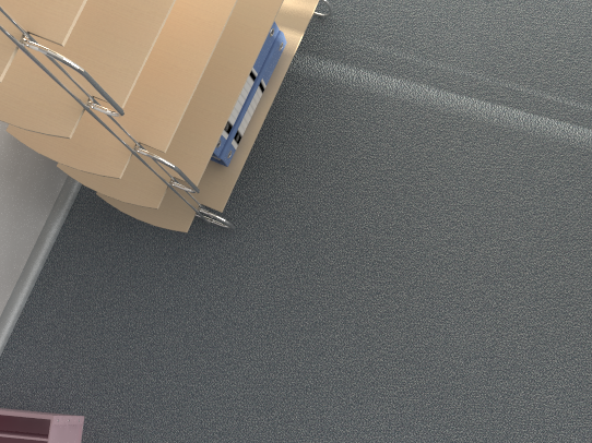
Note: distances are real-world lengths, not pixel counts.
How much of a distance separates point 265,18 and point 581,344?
0.99 m

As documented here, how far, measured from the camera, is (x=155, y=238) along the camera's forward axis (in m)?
2.31

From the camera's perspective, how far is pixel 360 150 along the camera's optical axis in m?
2.29

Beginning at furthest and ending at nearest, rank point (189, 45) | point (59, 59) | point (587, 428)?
point (587, 428) → point (189, 45) → point (59, 59)

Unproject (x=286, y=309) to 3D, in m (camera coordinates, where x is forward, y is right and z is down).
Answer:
(2.23, -0.02, 0.20)

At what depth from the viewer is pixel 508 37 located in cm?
230

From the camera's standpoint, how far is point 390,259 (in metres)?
2.23

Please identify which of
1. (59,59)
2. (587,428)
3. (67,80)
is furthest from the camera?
(587,428)

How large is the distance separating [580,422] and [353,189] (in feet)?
2.36

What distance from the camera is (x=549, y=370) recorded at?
213 centimetres

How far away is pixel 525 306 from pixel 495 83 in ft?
1.74

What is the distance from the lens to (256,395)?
220cm

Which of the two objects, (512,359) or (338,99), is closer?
(512,359)

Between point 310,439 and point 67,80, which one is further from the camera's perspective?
point 310,439

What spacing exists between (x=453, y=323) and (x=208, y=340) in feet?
1.84

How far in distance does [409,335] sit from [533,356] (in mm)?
276

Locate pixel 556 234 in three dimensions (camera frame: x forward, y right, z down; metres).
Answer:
(2.19, 0.59, 0.03)

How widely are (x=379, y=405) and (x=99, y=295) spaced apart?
70 cm

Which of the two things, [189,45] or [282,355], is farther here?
[282,355]

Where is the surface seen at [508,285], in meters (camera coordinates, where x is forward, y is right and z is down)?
(2.18, 0.48, 0.14)

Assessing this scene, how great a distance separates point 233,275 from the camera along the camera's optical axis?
7.44ft

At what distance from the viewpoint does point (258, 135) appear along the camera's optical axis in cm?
233

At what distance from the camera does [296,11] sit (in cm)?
223
